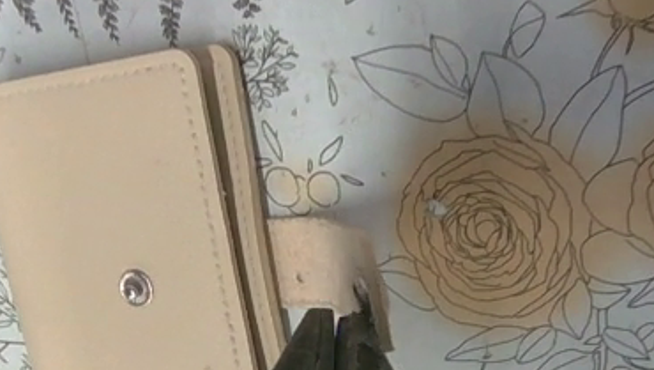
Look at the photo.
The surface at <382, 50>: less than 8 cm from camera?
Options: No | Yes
No
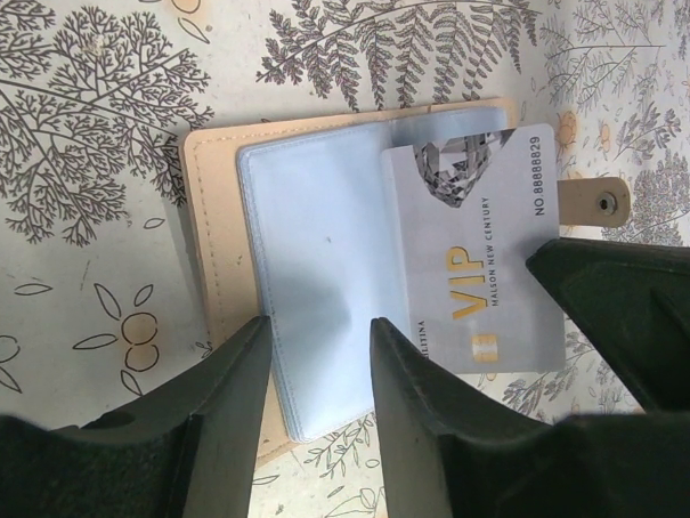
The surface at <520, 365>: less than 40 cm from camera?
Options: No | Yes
Yes
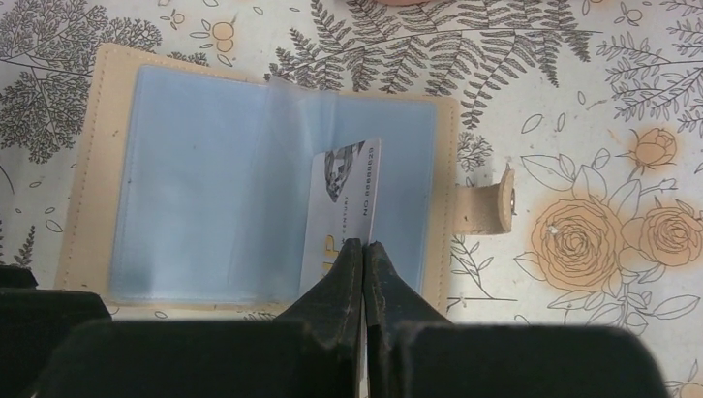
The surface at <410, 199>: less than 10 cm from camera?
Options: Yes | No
No
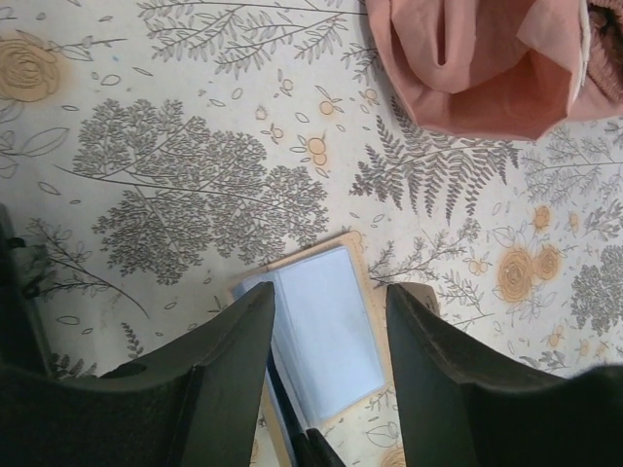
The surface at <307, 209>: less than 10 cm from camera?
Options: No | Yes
No
